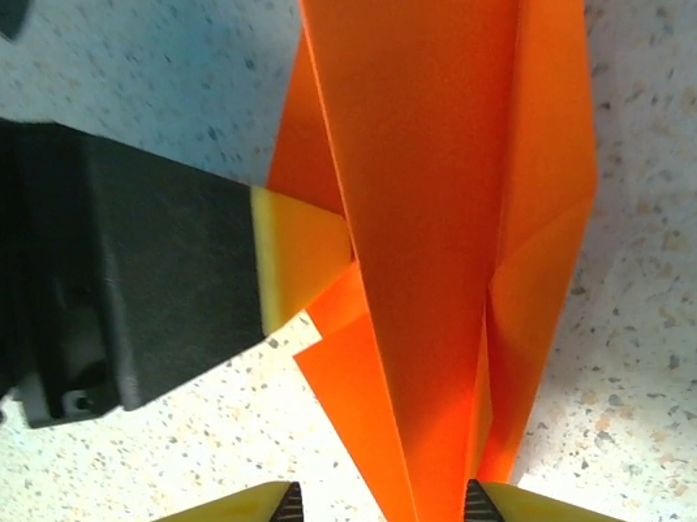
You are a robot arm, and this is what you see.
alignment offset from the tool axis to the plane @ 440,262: Right by 1.2 cm; up by 3.4 cm.
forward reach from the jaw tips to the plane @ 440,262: 3.7 cm.
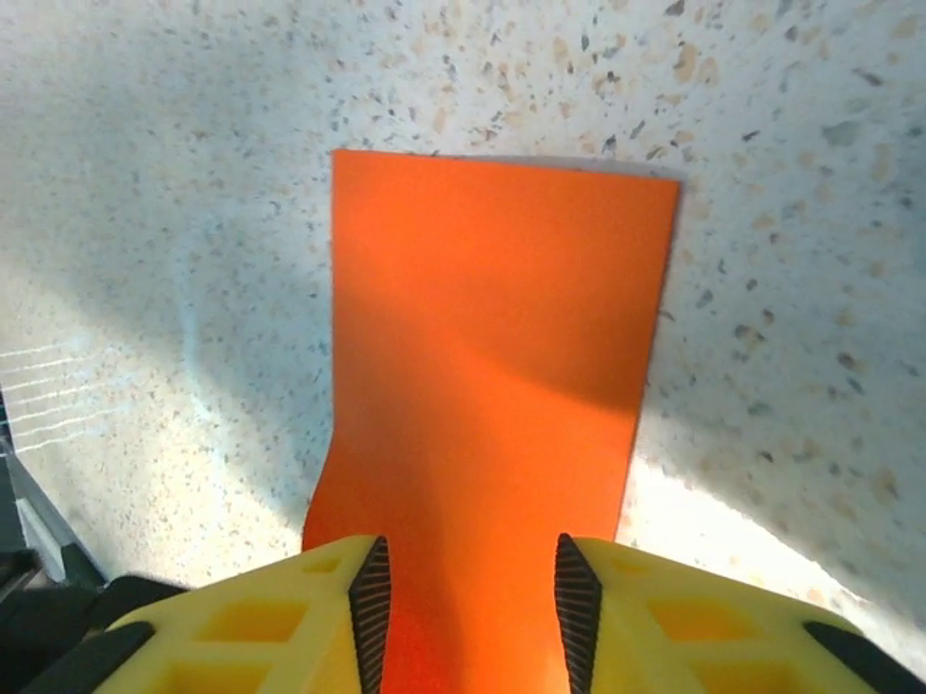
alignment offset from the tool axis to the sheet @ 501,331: Right by 0.6 cm; up by 2.1 cm.
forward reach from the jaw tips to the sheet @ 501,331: 4.7 cm.
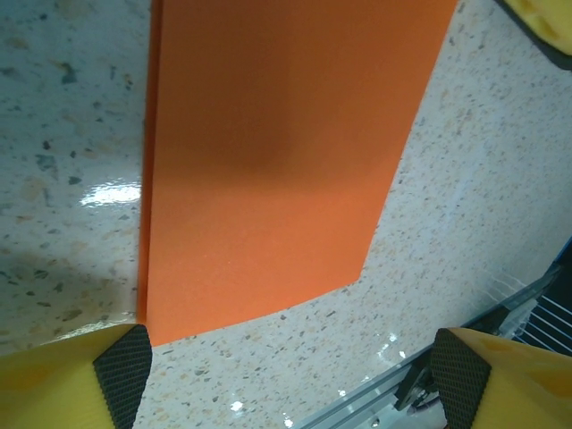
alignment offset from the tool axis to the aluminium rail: Right by 6.0 cm; down by 18.0 cm.
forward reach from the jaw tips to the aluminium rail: 11.3 cm.
